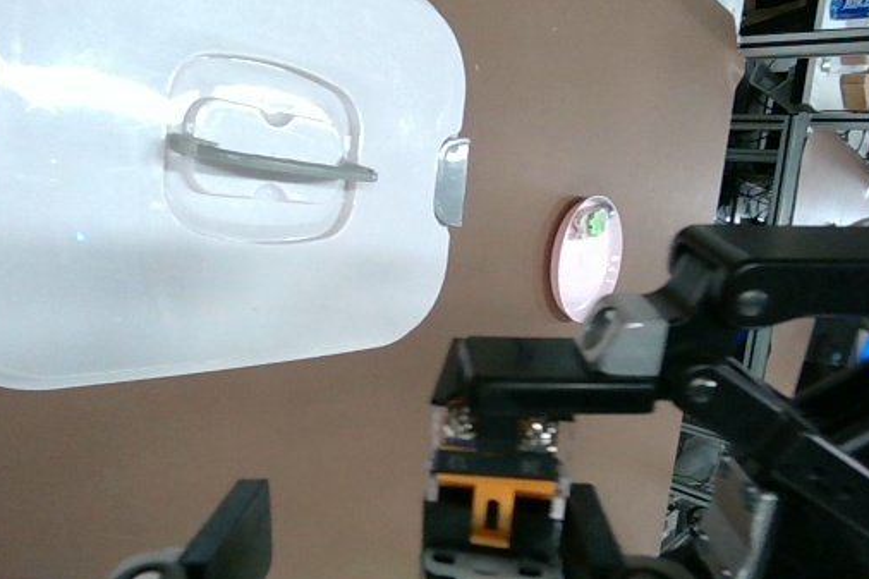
Against the switch, in depth from the camera, the white box at (107, 274) is farther.
The answer for where the white box at (107, 274) is vertically in the image relative to the switch is up.
Best lateral move for the gripper to clear the switch: left.
Compared with the jaws, the white box at (107, 274) is further to the left in the image.
